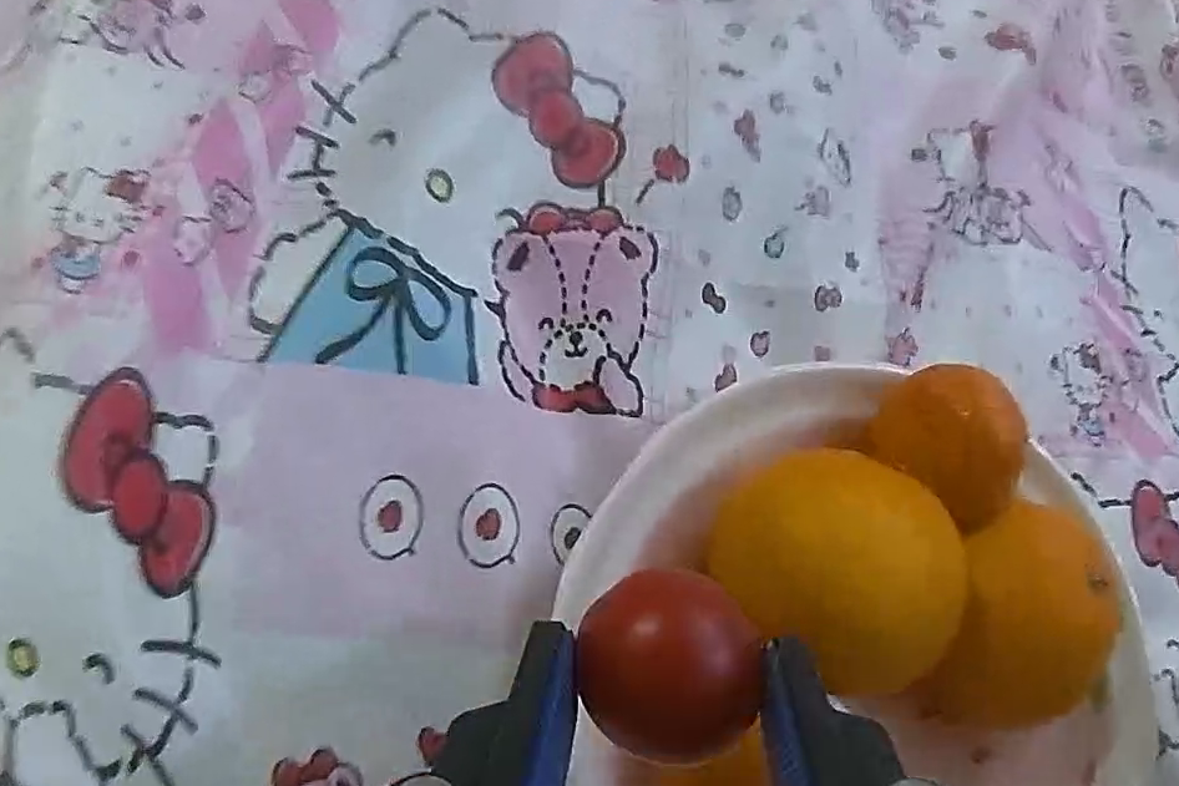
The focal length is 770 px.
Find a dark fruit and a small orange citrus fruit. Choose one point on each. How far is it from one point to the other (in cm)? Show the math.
Dark fruit: pixel (671, 658), depth ≈ 11.3 cm
Small orange citrus fruit: pixel (947, 427), depth ≈ 18.5 cm
Offset in the image plane ≈ 8.0 cm
Depth offset = 18.5 − 11.3 = 7.2 cm
Straight-line distance = √(offset in the image plane² + depth offset²) = √(8.0² + 7.2²) = 10.8 cm
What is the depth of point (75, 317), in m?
0.13
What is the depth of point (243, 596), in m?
0.14
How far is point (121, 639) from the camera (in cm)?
12.6
